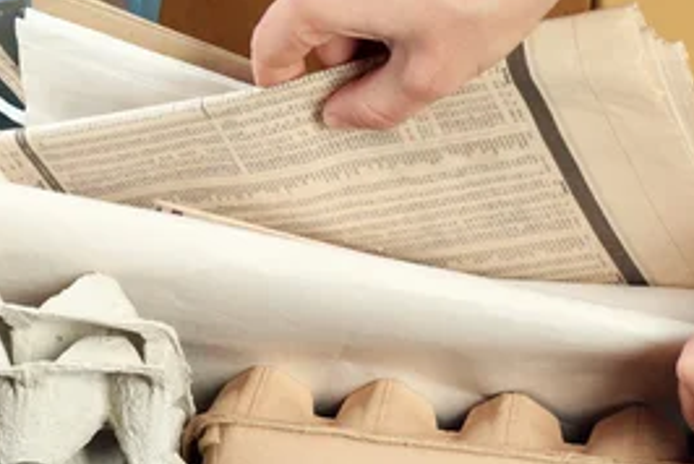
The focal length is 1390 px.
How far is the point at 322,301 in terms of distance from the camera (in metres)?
0.54

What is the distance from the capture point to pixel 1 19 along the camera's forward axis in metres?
0.74

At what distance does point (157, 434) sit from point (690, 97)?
225 mm

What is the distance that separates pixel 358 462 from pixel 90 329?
0.35 ft

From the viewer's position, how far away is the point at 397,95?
519 mm

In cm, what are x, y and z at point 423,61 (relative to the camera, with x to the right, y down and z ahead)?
(3, -6, 51)

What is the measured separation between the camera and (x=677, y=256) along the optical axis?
0.56 m

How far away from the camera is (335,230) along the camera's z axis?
1.88 feet

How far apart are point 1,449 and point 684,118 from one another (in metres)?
0.27

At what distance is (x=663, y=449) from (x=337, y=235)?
0.15 m

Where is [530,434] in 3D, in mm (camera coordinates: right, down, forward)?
(69, 76, 531)

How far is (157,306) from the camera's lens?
55cm

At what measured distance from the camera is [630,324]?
1.74ft

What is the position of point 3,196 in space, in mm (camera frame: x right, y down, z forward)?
(-130, -14, 532)

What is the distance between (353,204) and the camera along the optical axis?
0.56m

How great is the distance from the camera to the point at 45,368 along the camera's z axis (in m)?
0.48

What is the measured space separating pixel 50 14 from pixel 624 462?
0.29 meters

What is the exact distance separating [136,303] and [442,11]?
166 mm

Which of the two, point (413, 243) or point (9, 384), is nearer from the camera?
point (9, 384)
